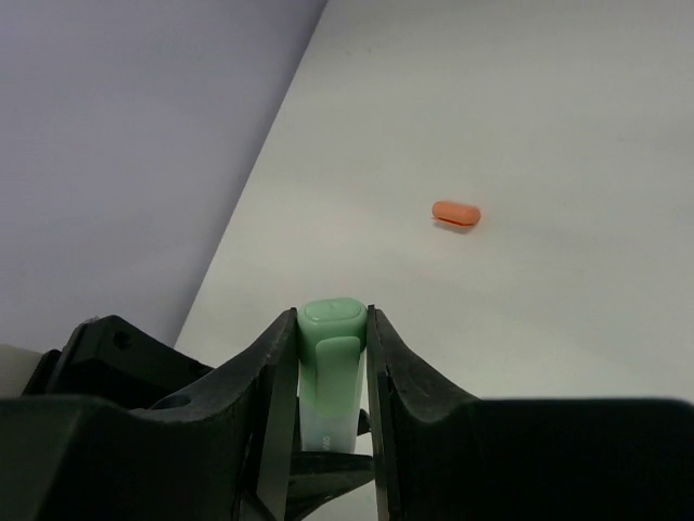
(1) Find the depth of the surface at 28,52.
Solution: 52.5 centimeters
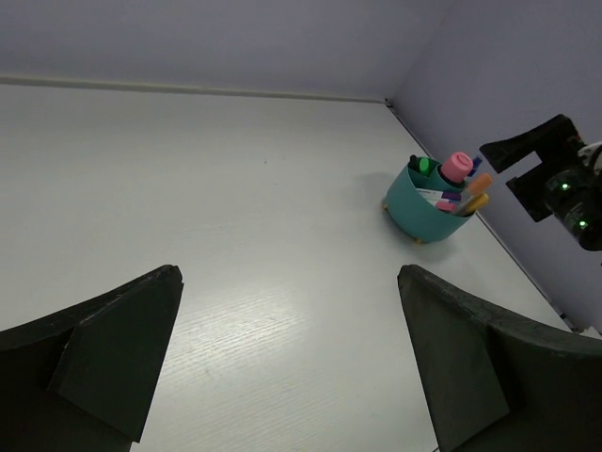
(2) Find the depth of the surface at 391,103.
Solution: 105.9 centimeters
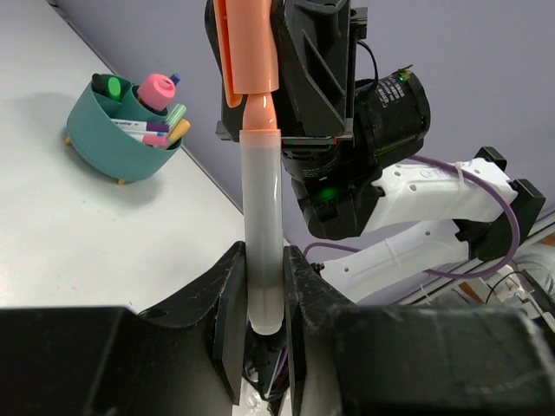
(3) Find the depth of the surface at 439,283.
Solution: 74.8 centimeters
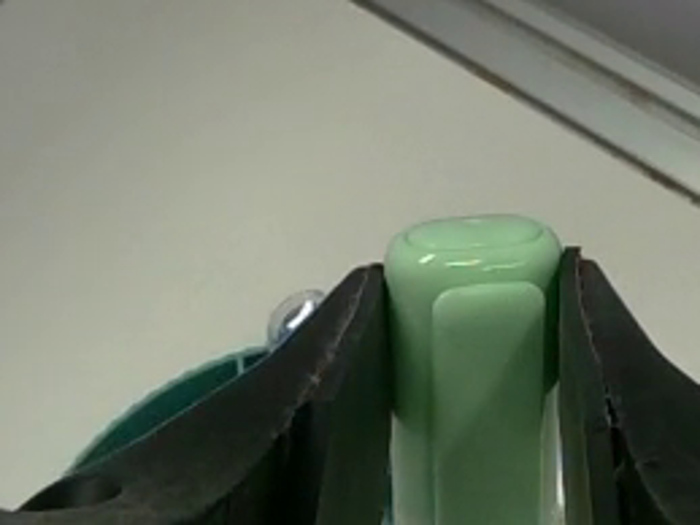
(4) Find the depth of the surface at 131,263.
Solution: 45.2 centimeters
